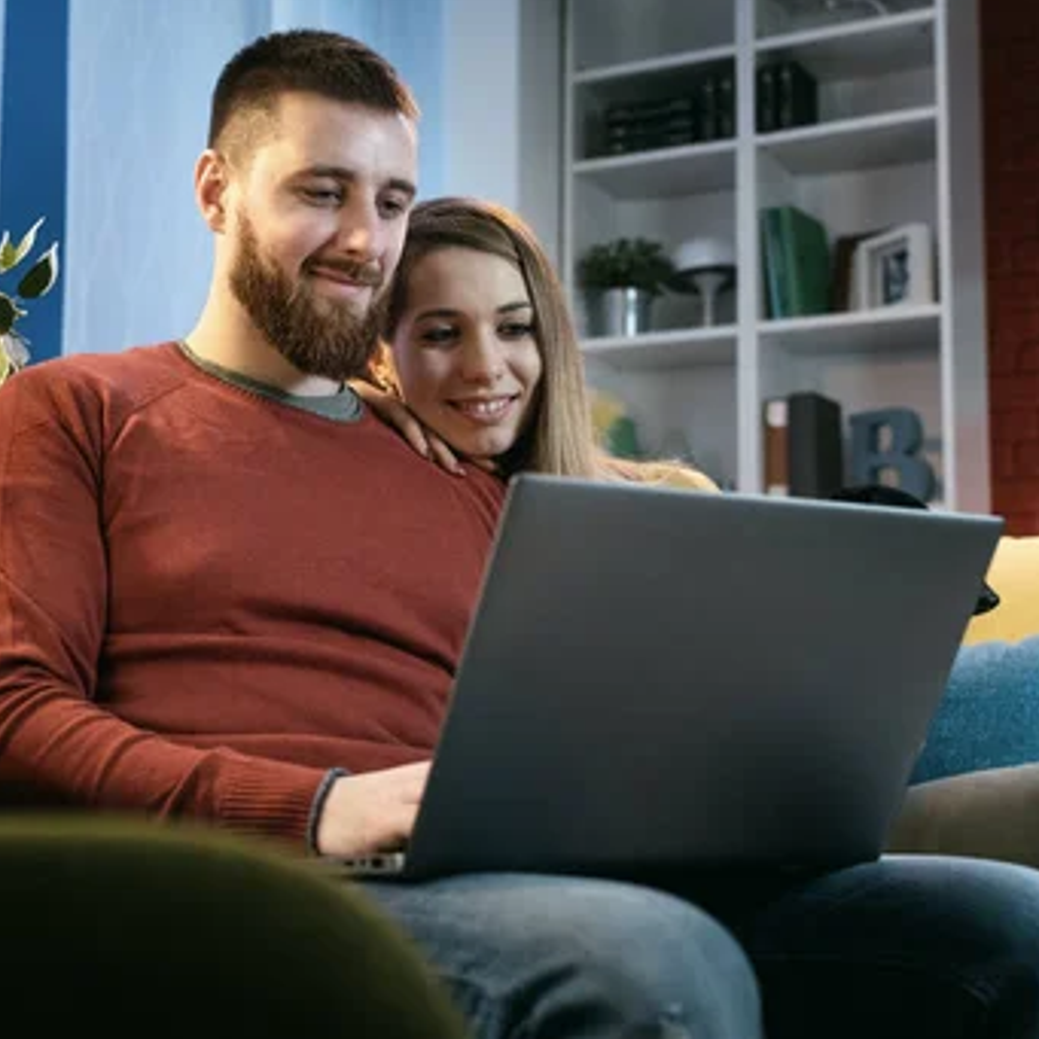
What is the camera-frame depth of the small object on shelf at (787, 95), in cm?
452.7
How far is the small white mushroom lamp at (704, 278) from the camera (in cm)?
459.8
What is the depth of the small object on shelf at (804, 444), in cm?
438.7
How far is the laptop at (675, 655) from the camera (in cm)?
99.4
